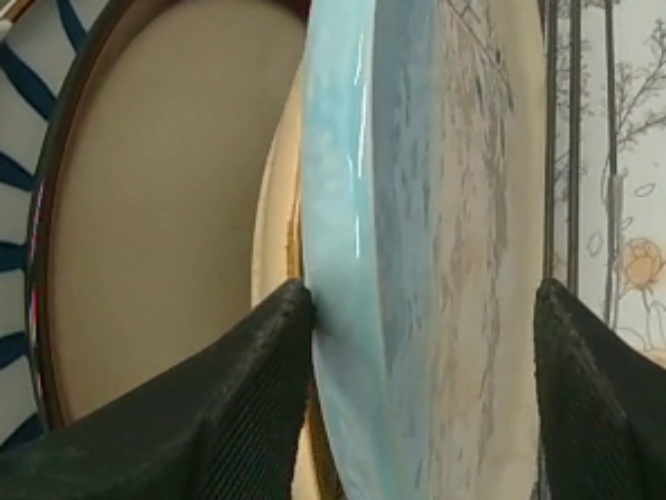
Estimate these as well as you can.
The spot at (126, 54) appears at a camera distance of twenty-two centimetres.
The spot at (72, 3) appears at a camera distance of twenty-four centimetres.
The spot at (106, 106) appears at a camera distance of twenty-one centimetres.
